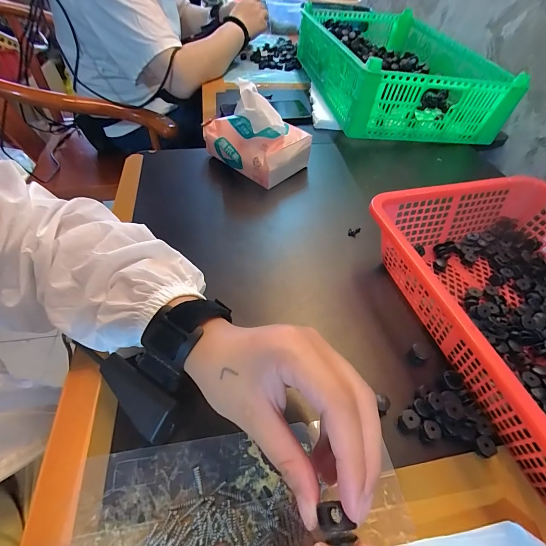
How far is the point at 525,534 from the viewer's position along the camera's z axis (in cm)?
18.7

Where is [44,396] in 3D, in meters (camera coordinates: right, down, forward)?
(-0.244, 0.132, 0.316)

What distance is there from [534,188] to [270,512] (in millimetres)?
411

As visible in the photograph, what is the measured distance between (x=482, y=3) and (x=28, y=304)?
0.96 metres

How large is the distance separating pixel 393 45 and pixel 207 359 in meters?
0.99

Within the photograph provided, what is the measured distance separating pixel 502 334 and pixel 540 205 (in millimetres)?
179

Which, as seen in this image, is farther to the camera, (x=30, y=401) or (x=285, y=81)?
(x=285, y=81)

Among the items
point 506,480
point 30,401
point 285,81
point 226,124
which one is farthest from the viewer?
point 285,81

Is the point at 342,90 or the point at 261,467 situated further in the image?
the point at 342,90

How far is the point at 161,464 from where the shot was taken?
210mm

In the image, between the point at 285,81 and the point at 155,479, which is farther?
the point at 285,81

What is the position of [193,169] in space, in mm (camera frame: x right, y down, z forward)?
(-131, -171, 488)

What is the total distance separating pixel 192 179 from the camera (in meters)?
0.49

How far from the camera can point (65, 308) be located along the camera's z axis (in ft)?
0.79

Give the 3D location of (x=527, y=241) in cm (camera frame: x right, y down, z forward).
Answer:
(29.5, -3.7, 34.3)

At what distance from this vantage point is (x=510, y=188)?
0.34 metres

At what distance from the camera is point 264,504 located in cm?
19.6

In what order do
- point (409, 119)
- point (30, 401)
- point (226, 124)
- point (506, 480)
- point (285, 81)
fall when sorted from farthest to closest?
1. point (285, 81)
2. point (409, 119)
3. point (226, 124)
4. point (30, 401)
5. point (506, 480)

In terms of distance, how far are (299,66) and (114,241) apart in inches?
30.40

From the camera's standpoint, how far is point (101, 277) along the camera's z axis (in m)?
0.23

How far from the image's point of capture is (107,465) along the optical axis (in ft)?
0.68

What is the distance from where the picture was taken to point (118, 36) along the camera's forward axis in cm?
62.5

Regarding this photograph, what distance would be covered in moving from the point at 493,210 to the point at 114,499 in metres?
0.46
